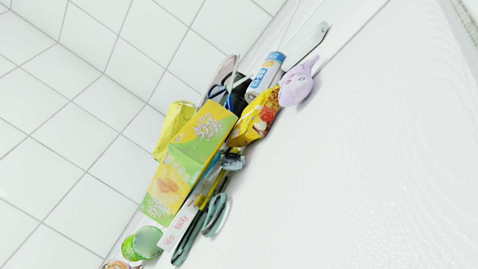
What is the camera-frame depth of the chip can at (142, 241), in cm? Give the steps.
Edges: (121, 249), (162, 250)
Physical span across the line of sight ≈ 10.0 cm
Span in pixels = √((162 - 121)² + (250 - 249)²) = 41 px
Focal length ≈ 340 px
Distance = focal length · physical span / span in pixels = 340 · 10.0 / 41 = 82.9 cm
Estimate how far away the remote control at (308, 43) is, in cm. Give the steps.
Edges: (282, 70), (328, 24)
Physical span across the line of sight ≈ 13.4 cm
Span in pixels = √((328 - 282)² + (70 - 24)²) = 65 px
Distance = focal length · physical span / span in pixels = 340 · 13.4 / 65 = 70.1 cm
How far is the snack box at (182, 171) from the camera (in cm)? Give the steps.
Edges: (221, 105), (149, 217)
Physical span across the line of sight ≈ 25.0 cm
Span in pixels = √((221 - 149)² + (217 - 105)²) = 133 px
Distance = focal length · physical span / span in pixels = 340 · 25.0 / 133 = 63.9 cm
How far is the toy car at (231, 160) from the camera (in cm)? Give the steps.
Edges: (220, 161), (245, 161)
Physical span across the line of sight ≈ 4.3 cm
Span in pixels = 245 - 220 = 25 px
Distance = focal length · physical span / span in pixels = 340 · 4.3 / 25 = 58.5 cm
